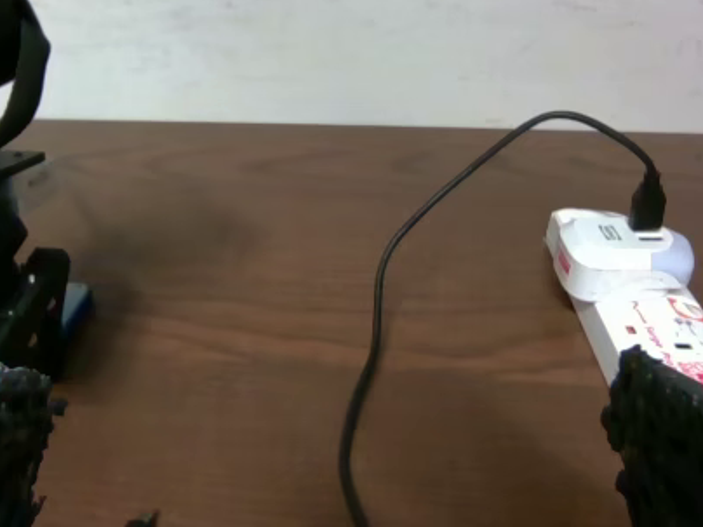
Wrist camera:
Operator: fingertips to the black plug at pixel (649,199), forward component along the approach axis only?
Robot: about 22.8 cm
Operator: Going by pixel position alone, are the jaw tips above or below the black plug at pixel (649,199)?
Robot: below
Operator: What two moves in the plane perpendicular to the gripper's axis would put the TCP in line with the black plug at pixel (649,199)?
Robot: right: 19.3 cm and down: 5.7 cm
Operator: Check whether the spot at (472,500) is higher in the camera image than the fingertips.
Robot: no
